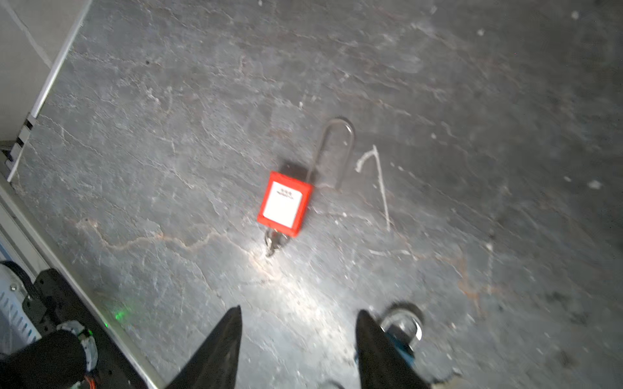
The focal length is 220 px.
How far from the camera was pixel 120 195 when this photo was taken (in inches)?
10.12

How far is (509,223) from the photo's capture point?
171 mm

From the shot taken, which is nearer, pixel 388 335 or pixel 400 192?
pixel 388 335

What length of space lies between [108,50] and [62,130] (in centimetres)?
11.3

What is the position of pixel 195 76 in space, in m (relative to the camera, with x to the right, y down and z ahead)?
(-0.106, -0.115, 0.228)

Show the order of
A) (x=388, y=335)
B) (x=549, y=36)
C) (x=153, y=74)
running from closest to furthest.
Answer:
(x=388, y=335), (x=549, y=36), (x=153, y=74)

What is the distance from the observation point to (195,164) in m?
0.233

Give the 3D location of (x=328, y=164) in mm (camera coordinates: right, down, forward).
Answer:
(28, -26, 201)

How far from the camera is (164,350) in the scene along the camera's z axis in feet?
0.826

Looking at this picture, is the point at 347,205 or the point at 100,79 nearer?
the point at 347,205

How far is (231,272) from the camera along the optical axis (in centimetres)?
22.8

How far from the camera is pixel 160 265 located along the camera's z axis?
0.248m

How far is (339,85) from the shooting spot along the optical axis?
19.6 cm

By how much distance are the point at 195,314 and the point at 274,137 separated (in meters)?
0.197

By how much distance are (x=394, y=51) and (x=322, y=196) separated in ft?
0.427

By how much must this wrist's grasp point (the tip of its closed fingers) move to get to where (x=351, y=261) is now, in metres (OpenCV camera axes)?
(0.050, 0.006, 0.106)

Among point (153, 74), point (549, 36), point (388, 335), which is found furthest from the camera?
point (153, 74)

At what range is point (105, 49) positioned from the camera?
253 millimetres

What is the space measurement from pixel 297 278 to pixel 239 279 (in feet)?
0.201

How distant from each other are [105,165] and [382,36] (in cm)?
32.2

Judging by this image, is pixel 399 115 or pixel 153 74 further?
pixel 153 74

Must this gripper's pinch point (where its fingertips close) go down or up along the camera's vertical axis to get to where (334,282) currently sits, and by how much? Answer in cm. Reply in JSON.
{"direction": "down", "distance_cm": 2.6}

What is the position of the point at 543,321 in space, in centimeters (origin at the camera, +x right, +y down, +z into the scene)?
(18.9, 9.1, 16.9)

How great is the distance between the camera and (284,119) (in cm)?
20.8

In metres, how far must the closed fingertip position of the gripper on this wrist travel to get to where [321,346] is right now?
0.145

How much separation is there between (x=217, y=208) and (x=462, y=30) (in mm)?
258

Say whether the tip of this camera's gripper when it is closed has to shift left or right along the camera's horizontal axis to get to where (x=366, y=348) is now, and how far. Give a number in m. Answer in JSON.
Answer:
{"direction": "right", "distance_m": 0.025}
